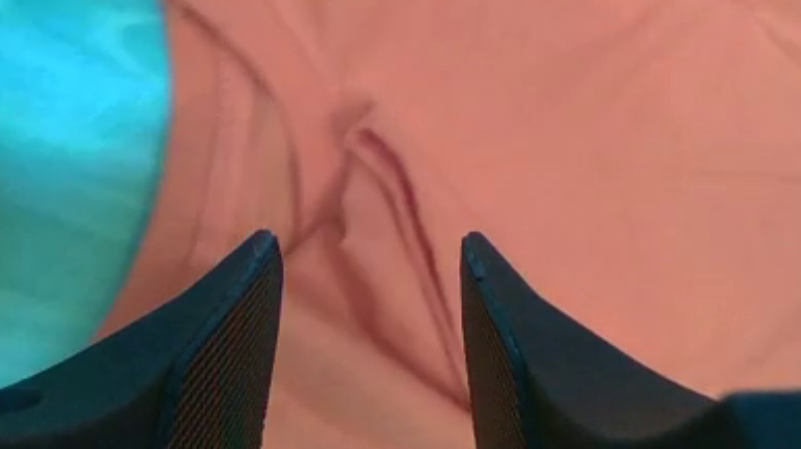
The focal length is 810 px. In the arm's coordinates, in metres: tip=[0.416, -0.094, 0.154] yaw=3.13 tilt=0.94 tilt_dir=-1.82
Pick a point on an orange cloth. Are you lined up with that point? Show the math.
Orange cloth: pixel (516, 3)
Going straight down, the gripper lands at: (260, 214)
Offset right in the image ≈ 0.096 m
Offset up in the image ≈ 0.078 m
Image right, in the arm's axes = (cos(yaw), sin(yaw)) = (cos(3.13), sin(3.13)) = (-1.000, 0.012)
Image up, in the arm's axes = (-sin(yaw), cos(yaw)) = (-0.012, -1.000)
Move = offset right × image right + offset up × image up = 0.096 × (-1.000, 0.012) + 0.078 × (-0.012, -1.000) = (-0.097, -0.077) m
Goal = tip + move = (0.416, -0.094) + (-0.097, -0.077) = (0.319, -0.171) m
Distance to move = √((-0.097)² + (-0.077)²) = 0.124 m
Lined up (within 0.02 m)? 0.124 ≥ 0.02, so no
